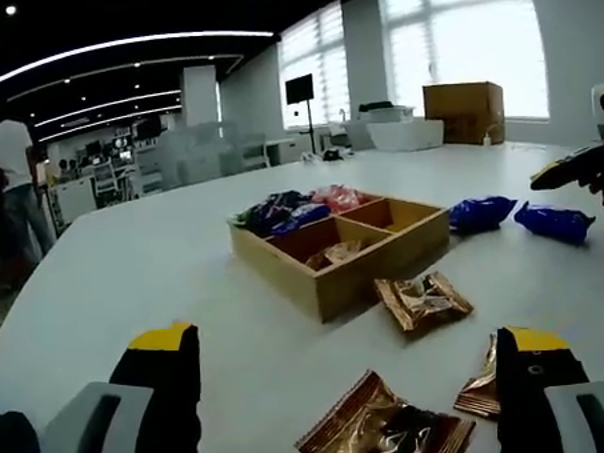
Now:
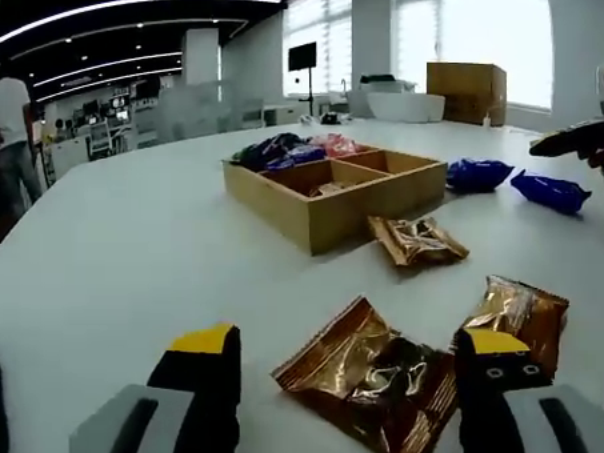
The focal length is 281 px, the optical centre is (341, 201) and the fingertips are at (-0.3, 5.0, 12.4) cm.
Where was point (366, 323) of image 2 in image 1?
[375, 395]
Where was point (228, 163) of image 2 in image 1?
[234, 226]
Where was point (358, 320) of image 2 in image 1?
[368, 393]
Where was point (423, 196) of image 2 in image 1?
[428, 245]
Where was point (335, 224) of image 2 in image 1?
[342, 290]
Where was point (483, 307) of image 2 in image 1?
[485, 367]
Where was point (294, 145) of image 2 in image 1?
[297, 204]
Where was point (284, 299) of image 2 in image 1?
[299, 371]
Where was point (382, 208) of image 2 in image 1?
[387, 266]
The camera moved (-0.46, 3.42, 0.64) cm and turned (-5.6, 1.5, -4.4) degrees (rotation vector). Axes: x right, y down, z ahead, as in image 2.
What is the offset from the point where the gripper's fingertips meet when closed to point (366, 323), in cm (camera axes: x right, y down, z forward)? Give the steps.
Match in image 1: (375, 395)
Lens distortion: too large to triangulate
Estimated depth: about 13.1 cm
Right of the camera: about 1.2 cm
Down from the camera: about 6.1 cm
From the fingertips = (right, down, depth) - fingertips = (1.2, 6.1, 13.1) - (-0.3, 5.0, 12.4) = (1.5, 1.1, 0.7) cm
Between the fingers? maybe
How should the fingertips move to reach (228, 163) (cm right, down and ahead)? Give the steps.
Match in image 1: (234, 226)
Lens distortion: too large to triangulate
Estimated depth: about 33.2 cm
Right of the camera: about -14.3 cm
Down from the camera: about -4.9 cm
From the fingertips = (right, down, depth) - fingertips = (-14.3, -4.9, 33.2) - (-0.3, 5.0, 12.4) = (-14.0, -9.9, 20.8) cm
Between the fingers? no
